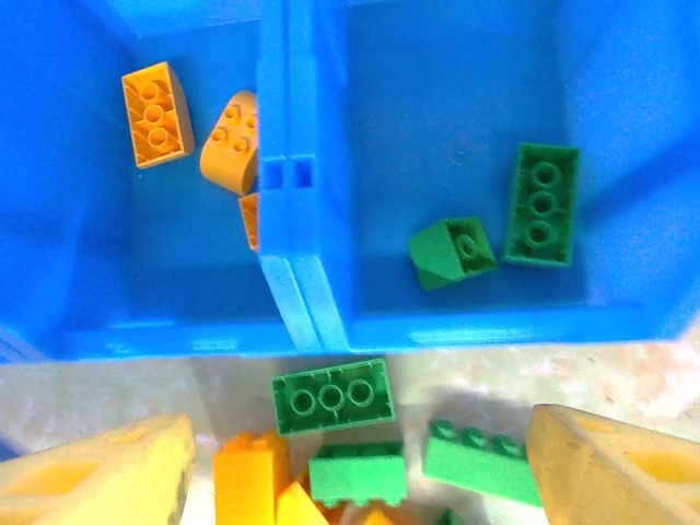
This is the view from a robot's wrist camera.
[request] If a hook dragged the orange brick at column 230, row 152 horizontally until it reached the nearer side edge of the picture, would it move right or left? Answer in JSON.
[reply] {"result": "left"}
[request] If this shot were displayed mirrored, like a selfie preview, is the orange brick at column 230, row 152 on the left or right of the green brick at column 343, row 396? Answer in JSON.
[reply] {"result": "right"}
